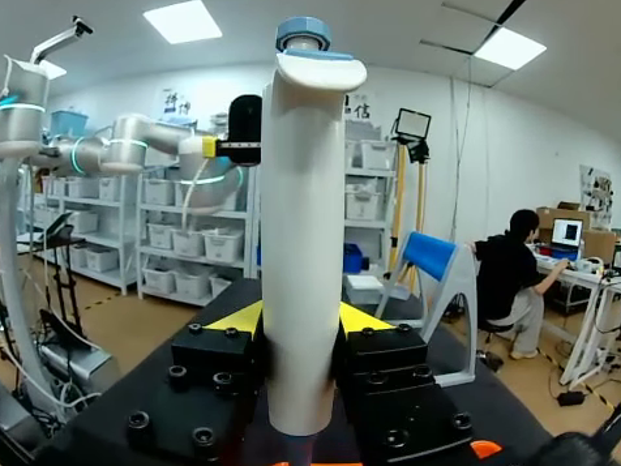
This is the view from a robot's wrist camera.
(1) Find the distance between the spot at pixel column 449, row 56 and the camera.
Solution: 210 cm.
(2) Find the distance between the spot at pixel column 480, row 157 and the camera.
Solution: 260 cm.
(3) Find the distance between the spot at pixel column 140, row 329 and the camera.
Solution: 182 cm.
(4) Find the distance between the spot at pixel column 107, row 290 and the camera.
Solution: 236 cm.
(5) Find the distance between the spot at pixel column 77, row 272 and the camera.
Solution: 259 cm.
(6) Find the distance between the spot at pixel column 392, row 300 and the camera.
Solution: 91 cm.
(7) Give me the depth of the spot at pixel column 225, row 114.
Solution: 219 cm.
